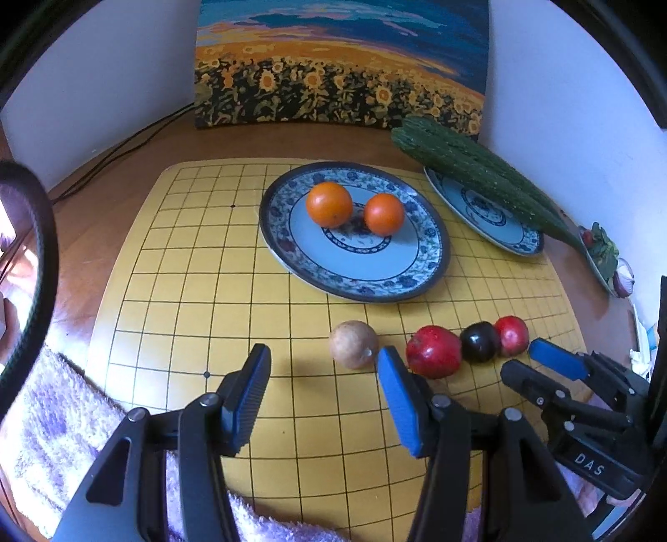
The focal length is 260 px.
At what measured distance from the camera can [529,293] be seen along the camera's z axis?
0.192 meters

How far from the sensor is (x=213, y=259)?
0.538 ft

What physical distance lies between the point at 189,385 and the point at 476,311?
20.1 centimetres

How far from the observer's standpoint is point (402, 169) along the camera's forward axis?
10.63 inches

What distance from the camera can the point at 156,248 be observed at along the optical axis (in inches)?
6.39

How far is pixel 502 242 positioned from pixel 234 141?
1.062ft

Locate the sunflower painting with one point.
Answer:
(342, 63)

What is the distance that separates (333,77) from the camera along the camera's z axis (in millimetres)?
272

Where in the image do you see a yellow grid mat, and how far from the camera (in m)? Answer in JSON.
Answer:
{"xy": [188, 271], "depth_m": 0.156}

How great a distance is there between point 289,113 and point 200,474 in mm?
382

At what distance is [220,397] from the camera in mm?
77

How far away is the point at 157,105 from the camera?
0.264 metres

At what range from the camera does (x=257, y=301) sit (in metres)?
0.152

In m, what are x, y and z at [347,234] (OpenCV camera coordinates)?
(0.019, -0.037, 0.186)

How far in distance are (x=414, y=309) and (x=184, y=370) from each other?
5.85 inches

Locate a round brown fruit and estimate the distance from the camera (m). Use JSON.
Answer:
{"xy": [353, 344], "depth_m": 0.120}

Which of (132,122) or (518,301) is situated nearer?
(518,301)

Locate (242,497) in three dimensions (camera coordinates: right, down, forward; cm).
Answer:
(-4.0, 10.6, 8.9)

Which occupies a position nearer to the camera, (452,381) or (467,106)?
(452,381)

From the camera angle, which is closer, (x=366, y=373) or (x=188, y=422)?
(x=188, y=422)
